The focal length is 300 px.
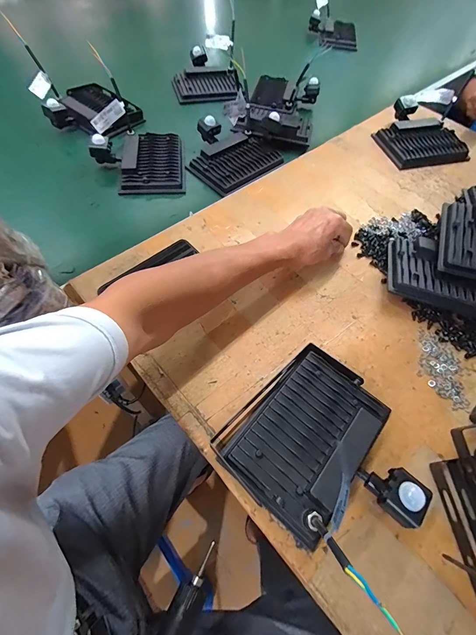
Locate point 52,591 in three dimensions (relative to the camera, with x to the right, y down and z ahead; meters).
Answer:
(-0.171, 0.253, 0.279)

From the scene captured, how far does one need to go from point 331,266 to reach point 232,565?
0.900m

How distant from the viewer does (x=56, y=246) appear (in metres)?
0.535

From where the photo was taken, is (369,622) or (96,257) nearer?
(369,622)

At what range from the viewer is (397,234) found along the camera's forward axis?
0.538m

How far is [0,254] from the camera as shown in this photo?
0.313 m

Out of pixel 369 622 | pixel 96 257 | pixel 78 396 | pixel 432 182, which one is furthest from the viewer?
pixel 432 182

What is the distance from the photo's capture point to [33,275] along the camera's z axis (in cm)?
35.5

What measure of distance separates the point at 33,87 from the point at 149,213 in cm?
40.4

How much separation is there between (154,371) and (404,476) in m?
0.297

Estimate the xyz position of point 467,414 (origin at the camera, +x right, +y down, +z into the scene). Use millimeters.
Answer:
(294, 124, 387)

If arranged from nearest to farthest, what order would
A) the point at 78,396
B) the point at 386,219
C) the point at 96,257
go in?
the point at 78,396, the point at 96,257, the point at 386,219

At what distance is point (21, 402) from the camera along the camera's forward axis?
19.7cm

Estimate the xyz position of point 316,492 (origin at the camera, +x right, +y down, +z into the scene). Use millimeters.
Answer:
(78, 174, 300)

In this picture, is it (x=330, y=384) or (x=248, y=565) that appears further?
(x=248, y=565)

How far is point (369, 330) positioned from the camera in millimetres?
438

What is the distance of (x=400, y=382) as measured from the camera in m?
0.403

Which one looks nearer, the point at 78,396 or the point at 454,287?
the point at 78,396

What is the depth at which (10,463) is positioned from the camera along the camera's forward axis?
0.202 metres

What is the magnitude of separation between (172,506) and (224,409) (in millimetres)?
301

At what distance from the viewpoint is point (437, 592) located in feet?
0.953

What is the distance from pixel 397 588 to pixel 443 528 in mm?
77

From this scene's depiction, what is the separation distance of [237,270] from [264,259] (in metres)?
0.046
